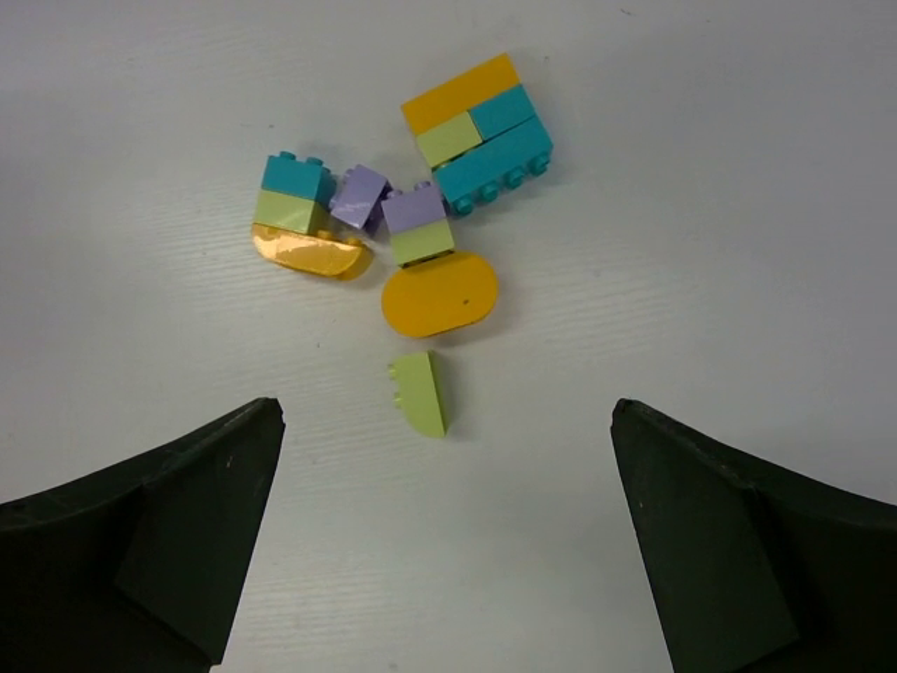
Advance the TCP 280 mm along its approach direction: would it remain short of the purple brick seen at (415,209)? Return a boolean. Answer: False
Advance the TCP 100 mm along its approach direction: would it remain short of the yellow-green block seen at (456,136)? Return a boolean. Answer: True
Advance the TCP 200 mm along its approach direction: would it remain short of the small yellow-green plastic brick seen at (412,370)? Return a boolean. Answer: False
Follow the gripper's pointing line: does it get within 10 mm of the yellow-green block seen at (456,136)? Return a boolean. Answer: False
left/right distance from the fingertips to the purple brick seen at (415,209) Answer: Left: 16 mm
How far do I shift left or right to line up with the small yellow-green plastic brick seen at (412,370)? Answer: Left: 17 mm
